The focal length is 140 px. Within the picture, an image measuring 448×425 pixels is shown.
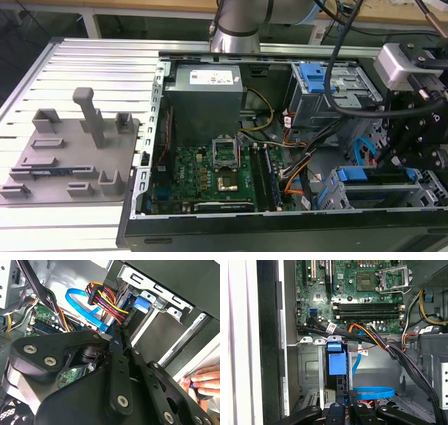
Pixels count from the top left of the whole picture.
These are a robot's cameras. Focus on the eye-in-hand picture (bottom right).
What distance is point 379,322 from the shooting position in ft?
0.995

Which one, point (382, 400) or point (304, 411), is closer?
point (304, 411)

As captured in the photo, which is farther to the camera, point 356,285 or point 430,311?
point 430,311

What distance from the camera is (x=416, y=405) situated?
10.56 inches

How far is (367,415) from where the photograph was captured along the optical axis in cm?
9.6

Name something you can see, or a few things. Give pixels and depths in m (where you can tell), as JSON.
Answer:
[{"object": "motherboard", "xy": [365, 291], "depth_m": 0.311}, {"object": "flat blue data cable", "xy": [374, 396]}, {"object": "disk", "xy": [337, 360], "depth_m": 0.168}]

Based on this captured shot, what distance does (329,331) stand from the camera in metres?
0.244

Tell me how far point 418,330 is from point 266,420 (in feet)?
1.136

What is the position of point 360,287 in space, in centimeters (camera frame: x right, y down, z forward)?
(5.3, -12.8, 31.0)

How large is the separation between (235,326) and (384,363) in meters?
0.364

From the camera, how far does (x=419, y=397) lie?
274 mm

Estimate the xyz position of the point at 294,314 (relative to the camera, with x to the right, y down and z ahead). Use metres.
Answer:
(-0.088, -0.061, 0.283)

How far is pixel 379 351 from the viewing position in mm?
333

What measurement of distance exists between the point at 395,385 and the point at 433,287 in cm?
23.6

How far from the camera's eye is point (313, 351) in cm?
31.8

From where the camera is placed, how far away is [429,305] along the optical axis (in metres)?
0.330

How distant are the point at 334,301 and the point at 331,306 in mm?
14

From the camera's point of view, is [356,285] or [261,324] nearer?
[261,324]
